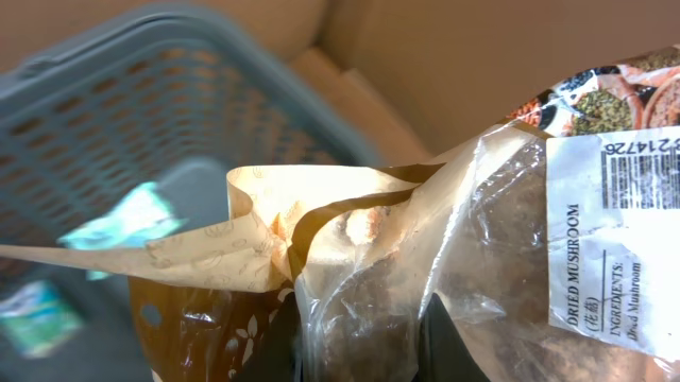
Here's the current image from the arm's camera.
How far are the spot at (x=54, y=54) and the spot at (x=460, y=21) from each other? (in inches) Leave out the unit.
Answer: 21
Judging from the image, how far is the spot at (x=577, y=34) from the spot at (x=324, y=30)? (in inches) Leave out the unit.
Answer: 20
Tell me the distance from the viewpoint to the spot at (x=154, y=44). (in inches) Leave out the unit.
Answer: 13
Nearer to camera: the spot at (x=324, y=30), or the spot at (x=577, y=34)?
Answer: spot at (x=577, y=34)
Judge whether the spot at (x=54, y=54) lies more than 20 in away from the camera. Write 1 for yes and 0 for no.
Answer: 0
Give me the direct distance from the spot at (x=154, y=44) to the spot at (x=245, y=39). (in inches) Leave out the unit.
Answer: 3
